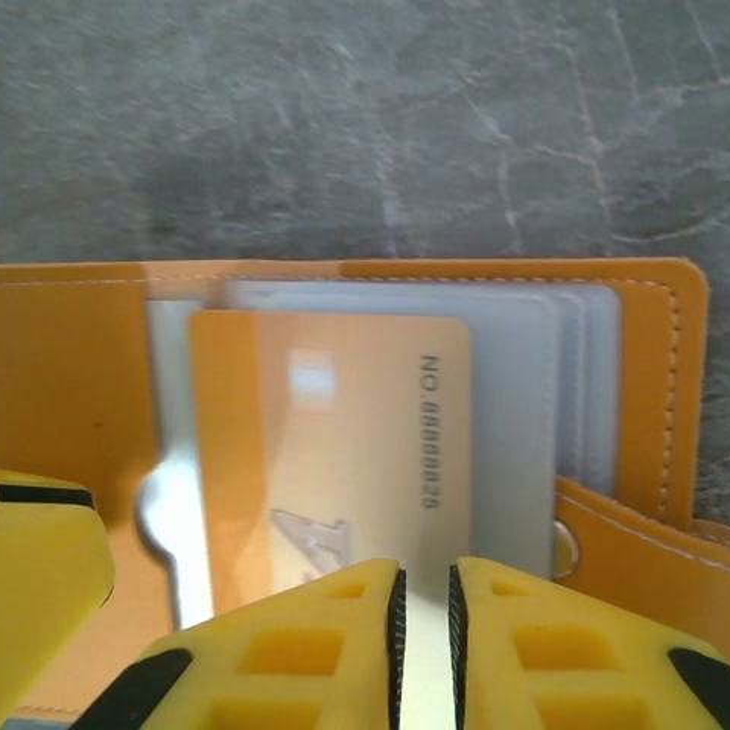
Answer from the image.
Where is the card holder located at (43,380) left-right relative to the gripper fingers, and how far, in mm? A rough figure will do.

80 to the left

fingertips to the card holder located at (43,380), forward component along the gripper's axis only, in mm? A rough figure will do. Number only.

40

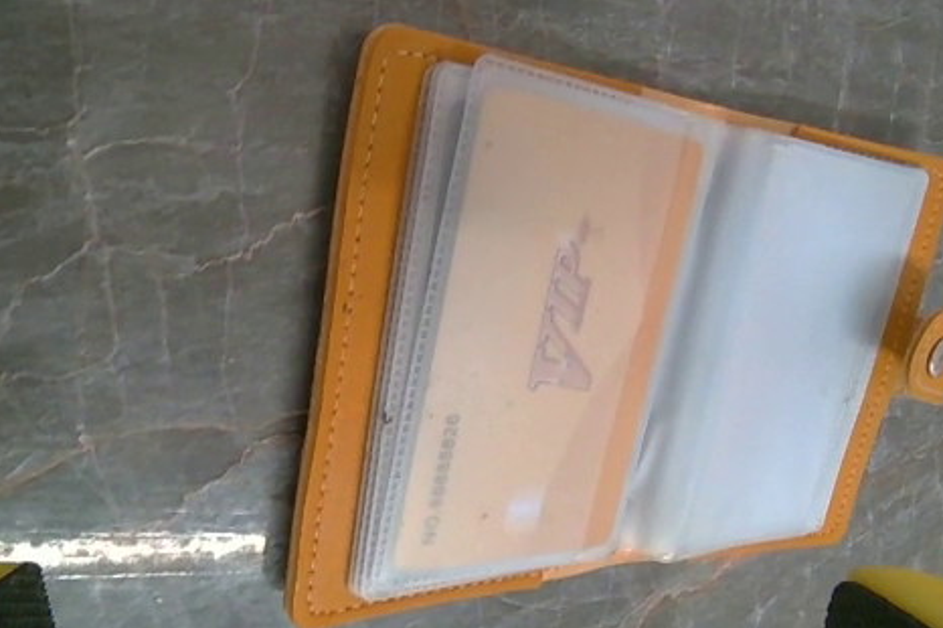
Where is the card holder located at (565,479) left-right relative to the gripper fingers, and how far, in mm? A rough figure will do.

25 to the right

fingertips to the card holder located at (565,479), forward component along the gripper's axis only, in mm? A rough figure will do. Number only.

59

